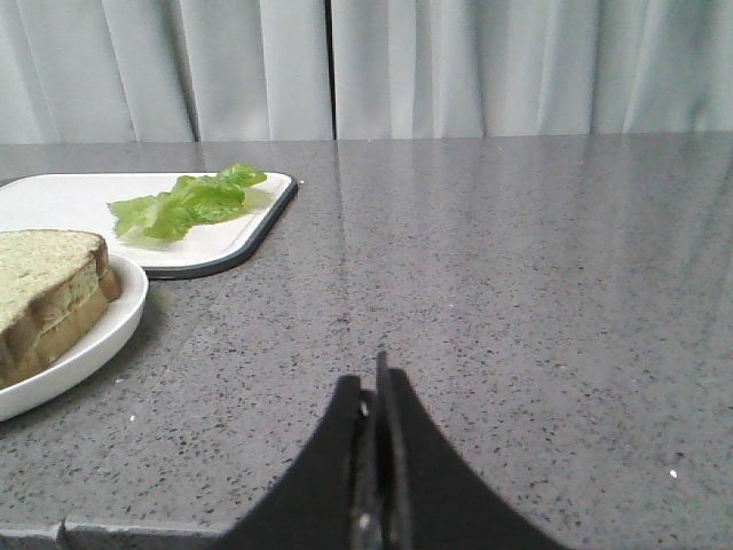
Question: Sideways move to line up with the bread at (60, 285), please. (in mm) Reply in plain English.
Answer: The lateral move that lines the hand up with the bread at (60, 285) is 161mm to the left.

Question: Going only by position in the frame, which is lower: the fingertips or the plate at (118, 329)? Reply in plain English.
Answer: In the frame, the fingertips appear lower than the plate at (118, 329).

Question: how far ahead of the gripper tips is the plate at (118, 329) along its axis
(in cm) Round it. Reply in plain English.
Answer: The remaining forward travel before the fingers are even with the plate at (118, 329) is 16cm.

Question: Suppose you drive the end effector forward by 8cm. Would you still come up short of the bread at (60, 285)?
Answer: Yes.

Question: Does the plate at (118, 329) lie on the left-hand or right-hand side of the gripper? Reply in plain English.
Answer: The plate at (118, 329) lies to the gripper's left.

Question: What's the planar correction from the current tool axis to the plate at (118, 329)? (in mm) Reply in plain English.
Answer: To center the plate at (118, 329) on the tool axis, the gripper moves 128mm to the left and 62mm down.

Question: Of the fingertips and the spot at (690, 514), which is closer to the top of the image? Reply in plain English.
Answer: The fingertips are closer to the top edge than the spot at (690, 514).

